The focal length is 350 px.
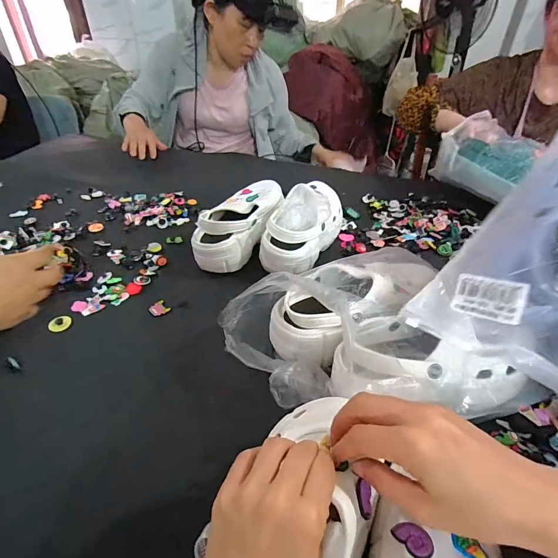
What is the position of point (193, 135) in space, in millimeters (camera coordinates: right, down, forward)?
(-284, -476, 1178)

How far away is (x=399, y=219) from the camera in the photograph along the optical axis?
0.763 metres

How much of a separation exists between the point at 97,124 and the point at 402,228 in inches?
92.24

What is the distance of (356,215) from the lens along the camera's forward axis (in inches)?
30.41

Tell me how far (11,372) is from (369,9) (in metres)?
2.776

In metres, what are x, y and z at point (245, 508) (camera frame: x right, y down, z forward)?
(-0.020, 0.141, 0.218)

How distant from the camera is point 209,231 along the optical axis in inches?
23.63

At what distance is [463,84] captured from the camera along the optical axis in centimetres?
93.3

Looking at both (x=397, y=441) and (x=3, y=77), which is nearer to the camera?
(x=397, y=441)

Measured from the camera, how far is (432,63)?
2.372m

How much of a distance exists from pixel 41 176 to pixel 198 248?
25.17 inches

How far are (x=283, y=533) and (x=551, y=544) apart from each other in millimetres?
150

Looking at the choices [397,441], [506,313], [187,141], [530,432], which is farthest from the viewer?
[187,141]

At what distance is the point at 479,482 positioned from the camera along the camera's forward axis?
0.707 feet

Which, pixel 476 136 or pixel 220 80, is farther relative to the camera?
pixel 220 80

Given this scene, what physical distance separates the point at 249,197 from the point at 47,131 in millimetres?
1370

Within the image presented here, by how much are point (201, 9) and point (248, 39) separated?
0.151 m

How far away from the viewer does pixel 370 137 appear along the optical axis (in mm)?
2453

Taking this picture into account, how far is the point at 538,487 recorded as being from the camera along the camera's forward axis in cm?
21.2

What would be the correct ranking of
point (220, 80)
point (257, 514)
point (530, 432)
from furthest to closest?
point (220, 80) > point (530, 432) > point (257, 514)

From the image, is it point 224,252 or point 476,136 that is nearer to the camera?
point 224,252

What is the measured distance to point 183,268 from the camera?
63.1 centimetres

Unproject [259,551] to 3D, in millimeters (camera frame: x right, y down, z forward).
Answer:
(-11, 155, 202)
